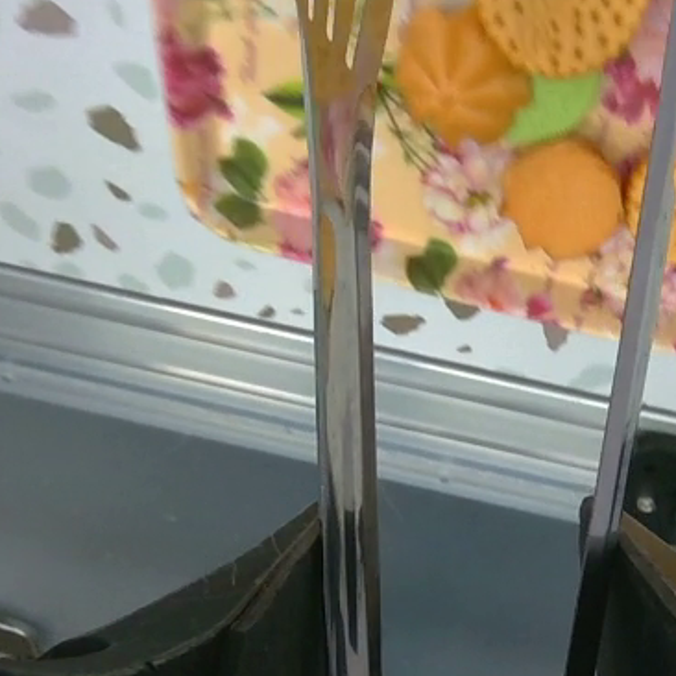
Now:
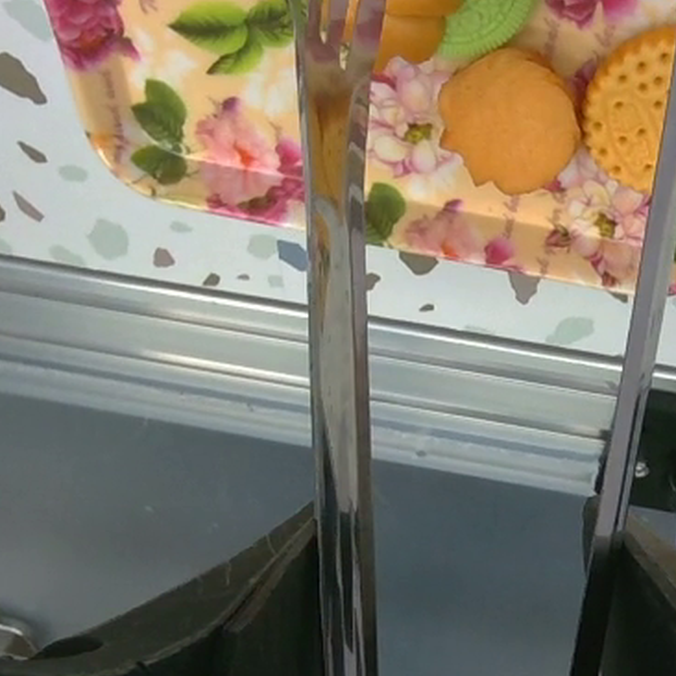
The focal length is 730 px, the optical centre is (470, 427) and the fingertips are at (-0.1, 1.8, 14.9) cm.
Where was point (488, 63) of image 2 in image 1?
[547, 148]
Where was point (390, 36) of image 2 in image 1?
[463, 120]
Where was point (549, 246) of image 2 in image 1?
[584, 303]
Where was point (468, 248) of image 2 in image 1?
[511, 301]
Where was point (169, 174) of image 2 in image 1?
[244, 219]
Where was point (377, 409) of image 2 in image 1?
[407, 436]
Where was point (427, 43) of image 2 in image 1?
[496, 128]
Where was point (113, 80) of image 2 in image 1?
[207, 137]
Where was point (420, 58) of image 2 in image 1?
[487, 139]
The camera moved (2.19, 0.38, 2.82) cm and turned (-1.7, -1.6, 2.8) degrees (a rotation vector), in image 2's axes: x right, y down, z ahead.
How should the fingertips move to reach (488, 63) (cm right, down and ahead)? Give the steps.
In image 1: (547, 148)
Lens distortion: small
Without the rotation = (547, 148) rotated by (1.7, 1.6, -2.8) degrees = (554, 118)
Shift in x = 554 - 488 = 66 px
Pixels from centre = 554 - 470 = 84 px
Depth = (focal length × move right - pixels from centre × move ahead) / shift = (730 × 2.19 - 84 × 2.82) / 66 = (1598.7 - 236.88) / 66 = 1361.82 / 66 = 20.6 cm
Right of the camera = (x - centre x) × depth / focal length = (488 - 470) × 20.6 / 730 = 0.5 cm
Down from the camera = (y - centre y) × depth / focal length = (63 - 427) × 20.6 / 730 = -10.3 cm
Offset = (right, down, depth) - fingertips = (0.5, -10.3, 20.6) - (-0.1, 1.8, 14.9) = (0.6, -12.1, 5.7) cm
If I closed now, would that point be between the fingertips? no
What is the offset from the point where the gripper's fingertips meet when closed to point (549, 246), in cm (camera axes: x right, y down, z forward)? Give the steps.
In image 1: (584, 303)
Lens distortion: small
Without the rotation = (584, 303) rotated by (1.7, 1.6, -2.8) degrees = (599, 274)
Shift in x = 599 - 549 = 50 px
Pixels from centre = 599 - 470 = 129 px
Depth = (focal length × move right - pixels from centre × move ahead) / shift = (730 × 2.19 - 129 × 2.82) / 50 = (1598.7 - 363.78) / 50 = 1234.92 / 50 = 24.7 cm
Right of the camera = (x - centre x) × depth / focal length = (549 - 470) × 24.7 / 730 = 2.7 cm
Down from the camera = (y - centre y) × depth / focal length = (246 - 427) × 24.7 / 730 = -6.1 cm
Offset = (right, down, depth) - fingertips = (2.7, -6.1, 24.7) - (-0.1, 1.8, 14.9) = (2.8, -7.9, 9.8) cm
If I closed now, would that point be between the fingertips? no
